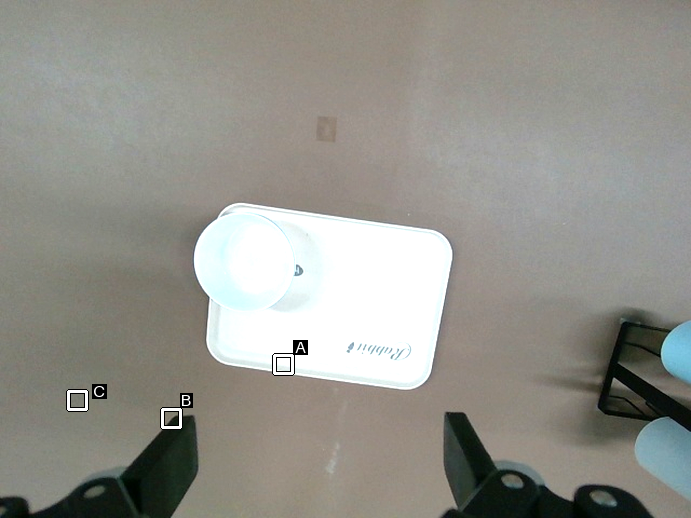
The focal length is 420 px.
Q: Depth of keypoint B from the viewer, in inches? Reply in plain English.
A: It's 23.6 inches away.
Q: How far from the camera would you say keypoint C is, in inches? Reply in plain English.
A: The depth is 23.6 inches.
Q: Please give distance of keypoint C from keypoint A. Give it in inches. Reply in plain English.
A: 12.1 inches
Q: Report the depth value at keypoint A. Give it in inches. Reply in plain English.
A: I'd estimate 22.8 inches.
